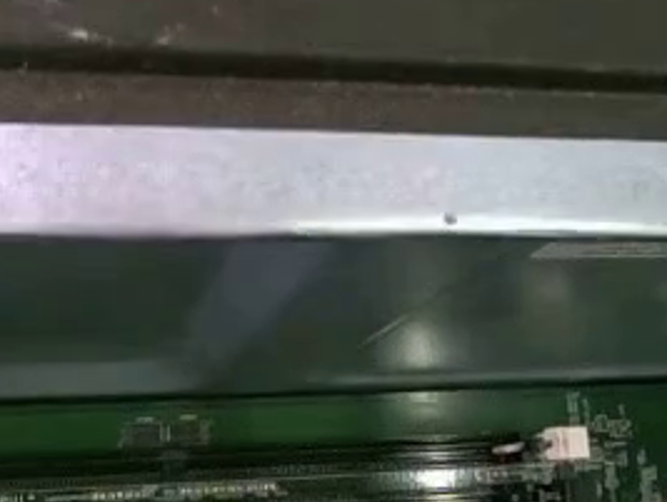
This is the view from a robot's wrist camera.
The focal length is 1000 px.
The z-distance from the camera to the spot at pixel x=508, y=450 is 210mm.
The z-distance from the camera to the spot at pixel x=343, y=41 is 60mm.
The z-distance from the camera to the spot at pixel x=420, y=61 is 62mm.
